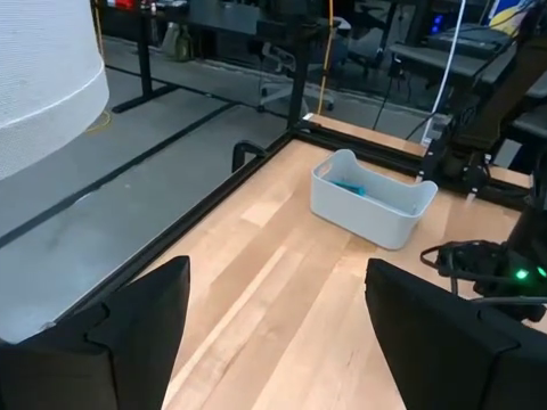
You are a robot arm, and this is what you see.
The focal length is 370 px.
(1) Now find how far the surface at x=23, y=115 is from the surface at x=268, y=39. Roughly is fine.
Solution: Close to 215 centimetres.
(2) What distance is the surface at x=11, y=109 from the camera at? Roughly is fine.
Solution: Depth: 12 centimetres.
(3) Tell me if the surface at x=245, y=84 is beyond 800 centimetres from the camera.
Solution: nope
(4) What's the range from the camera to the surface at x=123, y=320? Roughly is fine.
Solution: That's 6 centimetres.
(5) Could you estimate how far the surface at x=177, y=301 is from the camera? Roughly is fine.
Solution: Roughly 9 centimetres from the viewpoint.
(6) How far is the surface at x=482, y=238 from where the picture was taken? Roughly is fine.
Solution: The depth is 71 centimetres.
